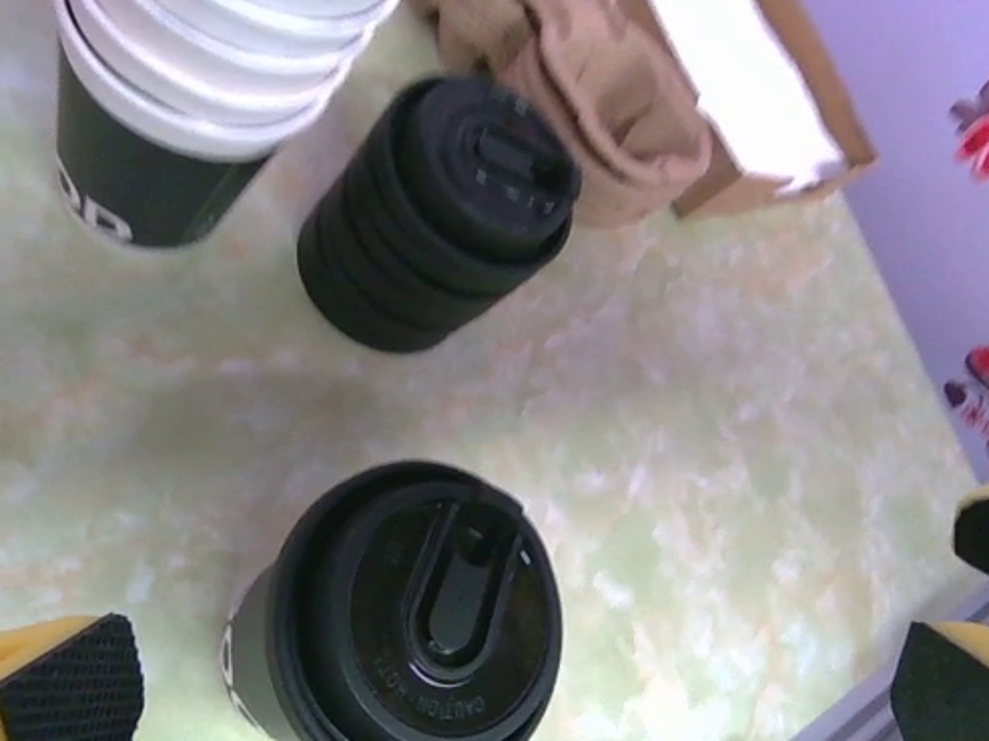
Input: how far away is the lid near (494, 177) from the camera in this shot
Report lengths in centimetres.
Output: ~30.0 centimetres
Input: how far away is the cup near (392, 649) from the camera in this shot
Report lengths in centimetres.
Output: ~19.8 centimetres
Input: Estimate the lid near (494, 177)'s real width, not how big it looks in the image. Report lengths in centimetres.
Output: ~7.1 centimetres
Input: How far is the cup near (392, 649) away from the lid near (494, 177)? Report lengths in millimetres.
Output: ~176 millimetres
